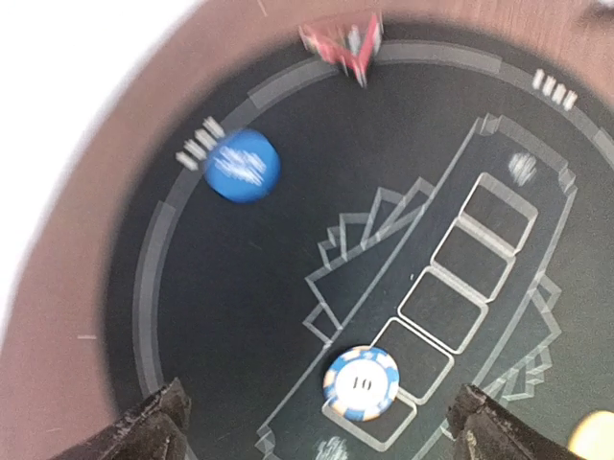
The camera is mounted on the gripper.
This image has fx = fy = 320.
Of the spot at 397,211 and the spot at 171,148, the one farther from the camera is the spot at 171,148.
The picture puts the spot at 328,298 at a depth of 190 millimetres.
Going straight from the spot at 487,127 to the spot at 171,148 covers 244 millimetres.
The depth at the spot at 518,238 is 180 millimetres.
